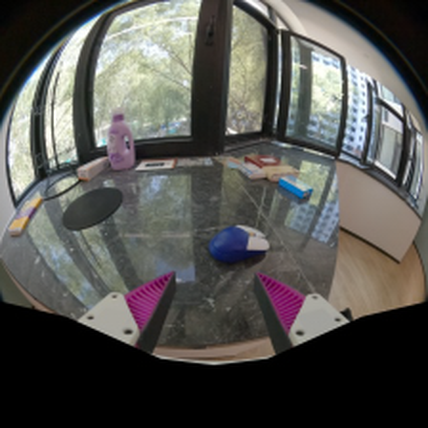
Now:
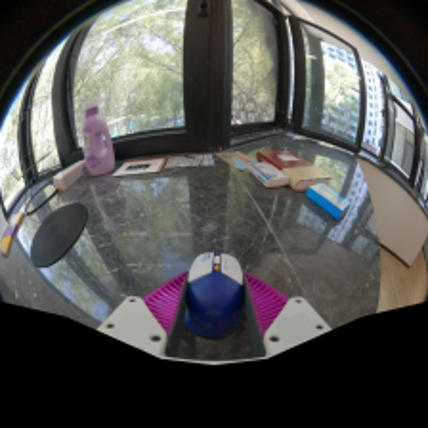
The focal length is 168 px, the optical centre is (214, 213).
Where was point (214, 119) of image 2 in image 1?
[213, 131]
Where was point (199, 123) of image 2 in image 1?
[202, 133]
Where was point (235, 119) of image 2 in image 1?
[227, 127]
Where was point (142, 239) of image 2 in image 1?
[171, 205]
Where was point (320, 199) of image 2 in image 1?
[288, 186]
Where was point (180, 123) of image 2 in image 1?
[186, 132]
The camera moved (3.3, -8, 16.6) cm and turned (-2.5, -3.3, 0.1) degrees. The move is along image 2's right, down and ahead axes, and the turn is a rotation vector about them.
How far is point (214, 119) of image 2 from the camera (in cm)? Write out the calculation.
Same point in image 1: (213, 131)
Lens distortion: too large to triangulate
Depth by eye ≈ 49.3 cm
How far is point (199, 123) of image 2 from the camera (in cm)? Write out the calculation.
Same point in image 1: (202, 133)
Lens distortion: too large to triangulate
Depth by eye ≈ 49.4 cm
